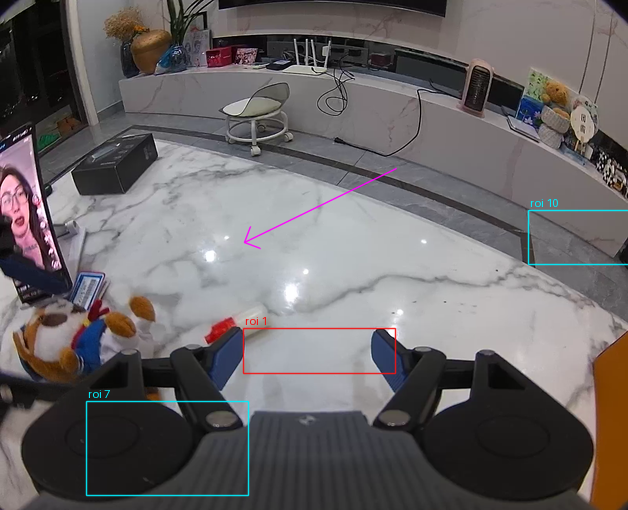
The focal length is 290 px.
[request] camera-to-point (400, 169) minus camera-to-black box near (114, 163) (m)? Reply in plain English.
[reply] 0.839 m.
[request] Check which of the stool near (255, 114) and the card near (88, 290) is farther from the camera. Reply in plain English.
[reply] The more distant is the stool.
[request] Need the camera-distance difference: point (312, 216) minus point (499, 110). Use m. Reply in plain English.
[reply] Close to -0.754 m.
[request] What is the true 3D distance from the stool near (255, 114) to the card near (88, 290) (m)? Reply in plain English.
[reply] Around 1.079 m.
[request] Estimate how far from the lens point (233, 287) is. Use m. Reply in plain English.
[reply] It's 0.235 m away.
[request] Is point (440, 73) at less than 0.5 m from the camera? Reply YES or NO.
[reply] NO.
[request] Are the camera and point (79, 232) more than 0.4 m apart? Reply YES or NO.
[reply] NO.
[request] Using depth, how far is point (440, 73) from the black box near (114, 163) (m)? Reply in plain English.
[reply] Around 1.407 m, point to point.
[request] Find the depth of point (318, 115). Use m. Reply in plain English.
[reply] About 1.239 m from the camera.
